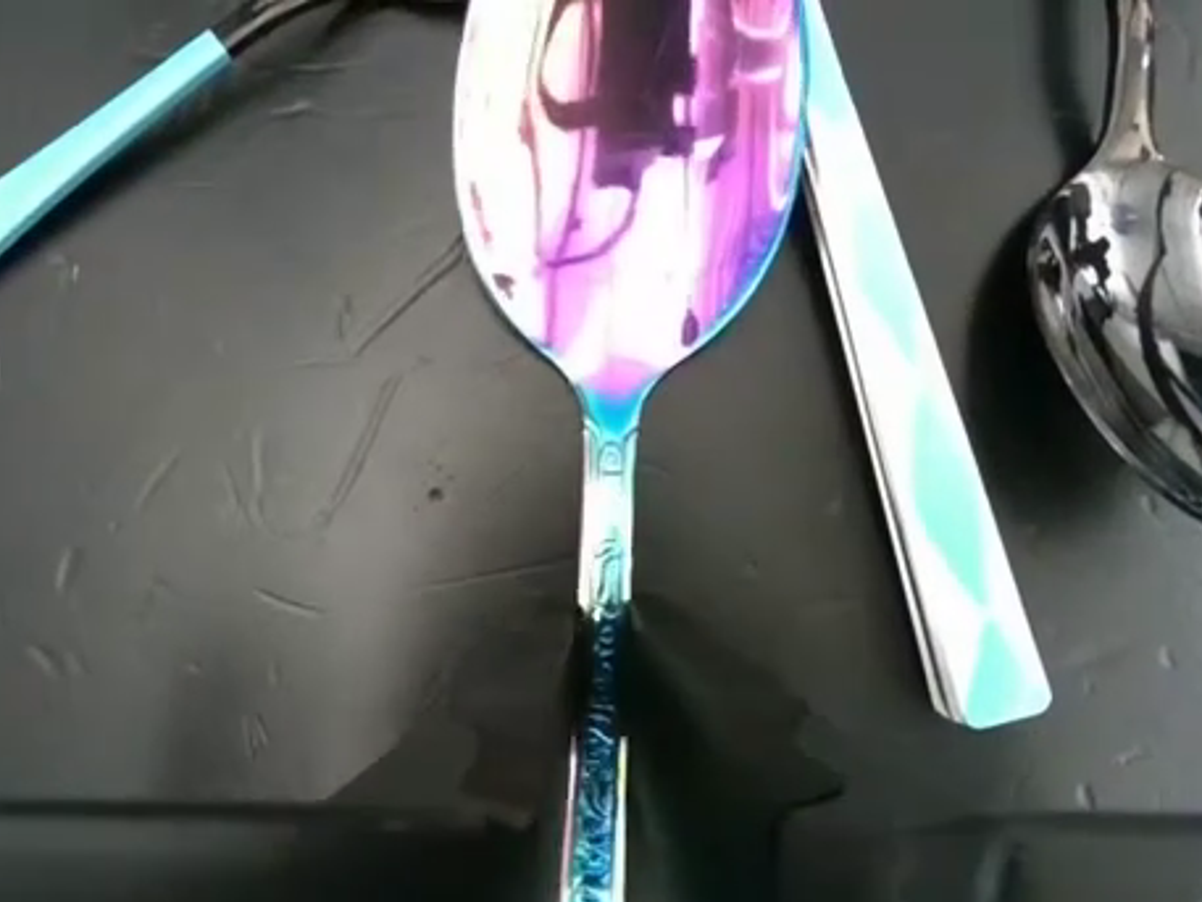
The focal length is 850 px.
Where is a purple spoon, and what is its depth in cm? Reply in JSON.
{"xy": [635, 185], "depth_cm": 9.9}
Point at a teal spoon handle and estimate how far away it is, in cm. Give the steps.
Position in the image: (924, 474)
Edge pixels: (851, 377), (939, 352)
Apparent span = √((939 − 851)² + (377 − 352)²) = 91 px
True span ≈ 1.1 cm
Distance = focal length × true span / apparent span = 850 × 1.1 / 91 = 10.3 cm
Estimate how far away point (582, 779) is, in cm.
9.8
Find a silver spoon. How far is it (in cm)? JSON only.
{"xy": [1190, 327], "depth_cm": 9.7}
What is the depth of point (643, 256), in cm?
9.8
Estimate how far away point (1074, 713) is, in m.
0.102
